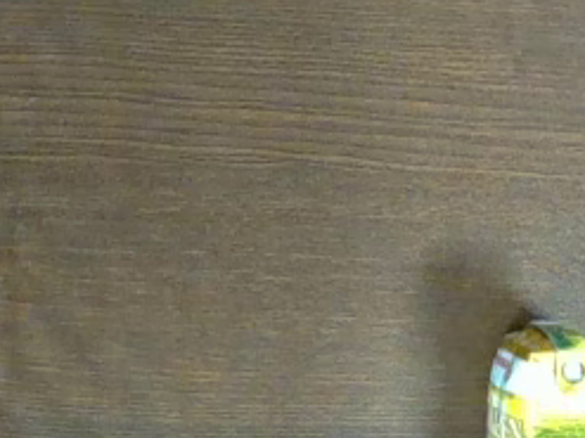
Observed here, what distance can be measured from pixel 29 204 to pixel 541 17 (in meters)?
0.277

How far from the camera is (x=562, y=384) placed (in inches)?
13.30

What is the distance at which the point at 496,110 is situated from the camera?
0.395 m

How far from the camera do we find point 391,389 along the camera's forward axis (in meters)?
0.387

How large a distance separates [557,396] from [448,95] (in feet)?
0.508

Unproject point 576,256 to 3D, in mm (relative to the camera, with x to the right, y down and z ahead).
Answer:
(143, 19, 394)

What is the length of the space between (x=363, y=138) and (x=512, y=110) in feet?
0.254

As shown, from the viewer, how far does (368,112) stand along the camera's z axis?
1.287 ft

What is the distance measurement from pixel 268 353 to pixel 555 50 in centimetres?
21.2

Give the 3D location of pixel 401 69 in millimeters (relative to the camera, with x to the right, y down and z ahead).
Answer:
(55, -76, 394)

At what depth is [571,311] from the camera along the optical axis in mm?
393

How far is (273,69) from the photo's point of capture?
39.1 cm

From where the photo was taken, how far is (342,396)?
15.20 inches

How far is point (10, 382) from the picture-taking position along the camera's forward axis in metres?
0.378

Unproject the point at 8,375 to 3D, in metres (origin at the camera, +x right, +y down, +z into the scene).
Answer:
(-0.143, 0.078, 0.378)

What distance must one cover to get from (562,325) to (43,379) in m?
0.258

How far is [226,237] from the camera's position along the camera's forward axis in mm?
386

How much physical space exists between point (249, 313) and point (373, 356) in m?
0.065
